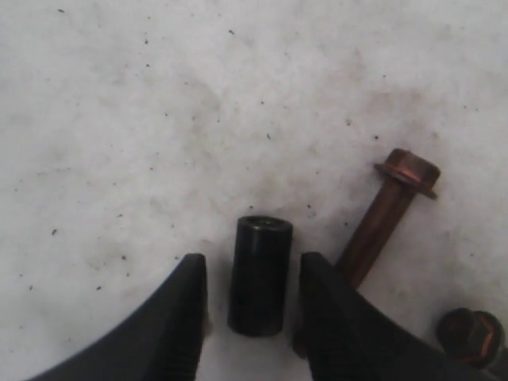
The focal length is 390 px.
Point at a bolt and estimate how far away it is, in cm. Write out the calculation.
Pixel: (411, 175)
Edges: (343, 252), (424, 159)
Size in pixels = √((424 - 343)² + (252 - 159)²) = 123 px
True size ≈ 3.8 cm
Distance from the camera = focal length · true size / size in pixels = 390 · 3.8 / 123 = 12.0 cm
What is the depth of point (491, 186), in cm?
13.2
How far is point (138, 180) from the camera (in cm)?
13.2
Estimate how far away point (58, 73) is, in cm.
13.0
